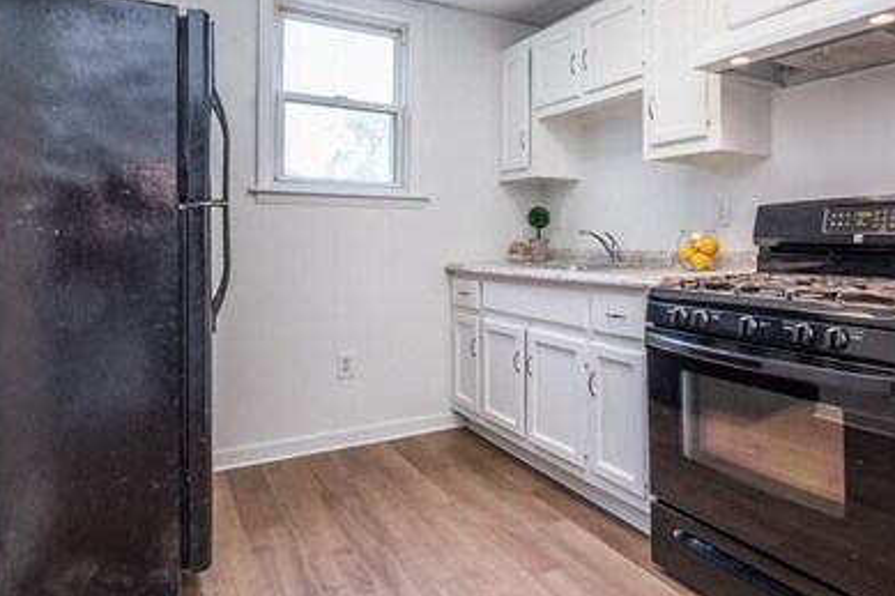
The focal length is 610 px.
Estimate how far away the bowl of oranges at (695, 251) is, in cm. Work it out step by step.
Edge pixels: (676, 251), (720, 251)
Real size ≈ 18.2 cm
Size in the image = 720 − 676 = 44 px
Depth = focal length × real size / size in the image = 610 × 18.2 / 44 = 252.3 cm
